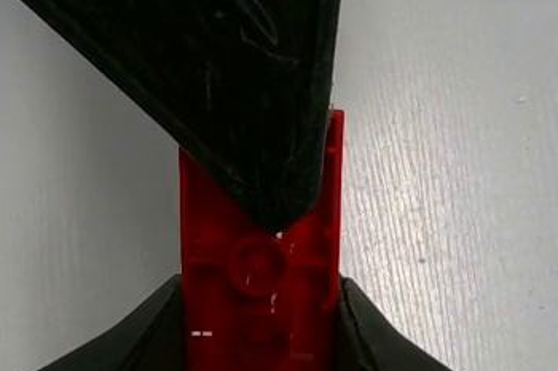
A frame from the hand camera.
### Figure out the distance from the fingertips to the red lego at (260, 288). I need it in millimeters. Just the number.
19

